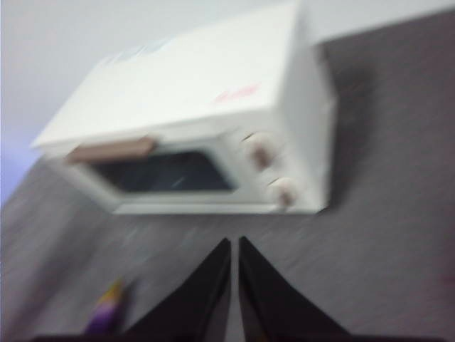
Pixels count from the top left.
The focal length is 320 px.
need to line the fingers up with the eggplant, which way, left or right?
Options: left | right
left
Quick check: fingertips to the oven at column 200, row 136, along the approach axis, how far?
Options: 219 millimeters | 781 millimeters | 414 millimeters
219 millimeters
how far is the eggplant in front of gripper along the direction its pointing
Options: 447 millimeters | 121 millimeters | 856 millimeters | 233 millimeters
233 millimeters
How far does the oven sit to either side of the jaws?
Options: 35 millimeters to the left | 35 millimeters to the right
35 millimeters to the left
